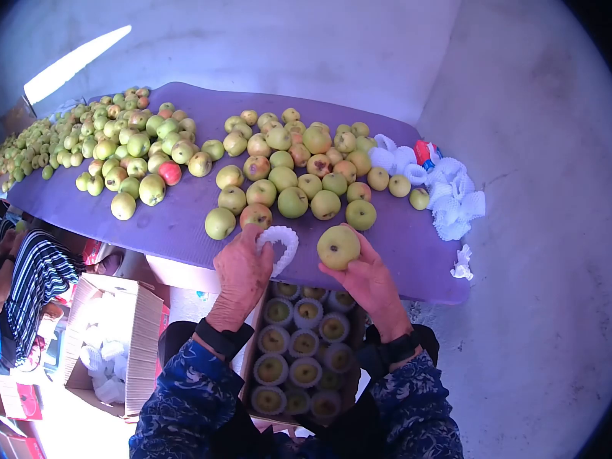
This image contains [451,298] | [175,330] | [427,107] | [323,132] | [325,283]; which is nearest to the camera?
[175,330]

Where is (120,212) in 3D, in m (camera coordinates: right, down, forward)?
(-0.423, -0.044, 0.417)

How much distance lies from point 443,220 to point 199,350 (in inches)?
24.18

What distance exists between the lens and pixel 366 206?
48.9 cm

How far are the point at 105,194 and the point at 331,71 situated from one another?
3.188 feet

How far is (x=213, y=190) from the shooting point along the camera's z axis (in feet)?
1.765

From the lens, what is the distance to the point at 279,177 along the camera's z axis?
50.7 cm

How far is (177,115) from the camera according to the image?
2.152ft

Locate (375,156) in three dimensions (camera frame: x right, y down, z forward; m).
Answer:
(0.193, -0.199, 0.606)

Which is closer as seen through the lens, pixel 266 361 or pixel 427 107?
pixel 266 361

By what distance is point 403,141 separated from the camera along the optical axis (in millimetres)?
1028

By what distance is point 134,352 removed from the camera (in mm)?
431

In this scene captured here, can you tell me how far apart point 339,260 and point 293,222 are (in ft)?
0.647

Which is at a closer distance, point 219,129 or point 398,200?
point 398,200

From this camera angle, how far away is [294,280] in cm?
42.1

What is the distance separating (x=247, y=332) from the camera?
339 millimetres

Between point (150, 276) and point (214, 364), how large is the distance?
765 mm

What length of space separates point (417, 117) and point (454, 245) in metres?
0.657

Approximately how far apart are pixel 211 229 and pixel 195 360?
25.0 centimetres

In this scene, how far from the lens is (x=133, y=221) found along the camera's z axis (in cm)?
44.6

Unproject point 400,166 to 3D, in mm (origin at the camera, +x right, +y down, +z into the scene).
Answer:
(275, -181, 625)

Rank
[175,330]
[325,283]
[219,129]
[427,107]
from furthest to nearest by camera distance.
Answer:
[427,107] → [219,129] → [325,283] → [175,330]

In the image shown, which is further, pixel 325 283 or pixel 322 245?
pixel 325 283
